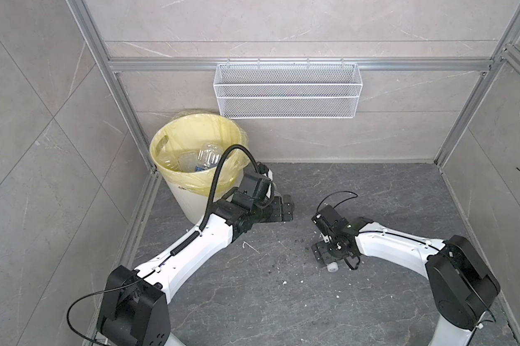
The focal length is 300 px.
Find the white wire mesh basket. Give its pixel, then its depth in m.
(259, 82), 0.999 m
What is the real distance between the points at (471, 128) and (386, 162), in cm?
31.8
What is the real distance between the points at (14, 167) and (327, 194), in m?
0.884
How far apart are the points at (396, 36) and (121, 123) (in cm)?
94.8
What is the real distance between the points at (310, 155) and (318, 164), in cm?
5.2
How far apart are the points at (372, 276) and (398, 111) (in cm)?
58.8
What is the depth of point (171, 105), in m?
1.068
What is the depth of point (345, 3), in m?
0.816
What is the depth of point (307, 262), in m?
0.953
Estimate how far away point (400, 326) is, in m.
0.831
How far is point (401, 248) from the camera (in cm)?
56.3
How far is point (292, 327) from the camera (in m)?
0.831
